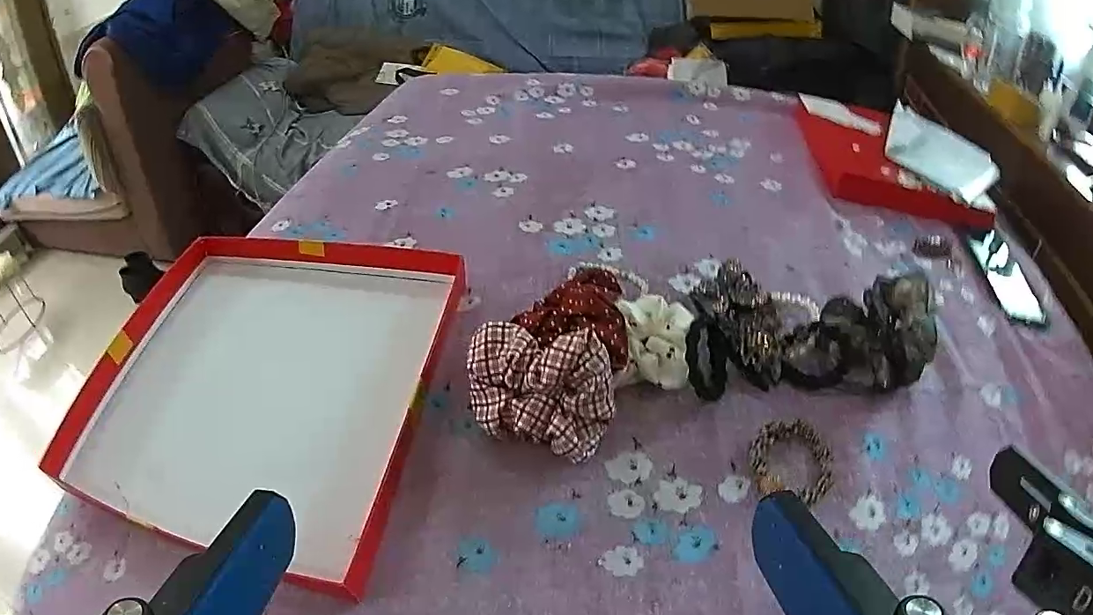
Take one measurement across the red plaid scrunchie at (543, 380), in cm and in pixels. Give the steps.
Actual size: about 8.5 cm
Edge pixels: (468, 387), (614, 398)
Size in the image = sqrt((614 - 468)^2 + (398 - 387)^2) = 146 px
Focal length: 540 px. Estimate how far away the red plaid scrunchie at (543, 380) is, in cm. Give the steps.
Depth = focal length * actual size / size in the image = 540 * 8.5 / 146 = 31.4 cm
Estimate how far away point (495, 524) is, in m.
0.289
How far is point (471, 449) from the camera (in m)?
0.324
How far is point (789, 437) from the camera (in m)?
0.318
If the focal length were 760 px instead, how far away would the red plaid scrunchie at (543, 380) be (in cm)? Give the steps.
Depth = focal length * actual size / size in the image = 760 * 8.5 / 146 = 44.2 cm
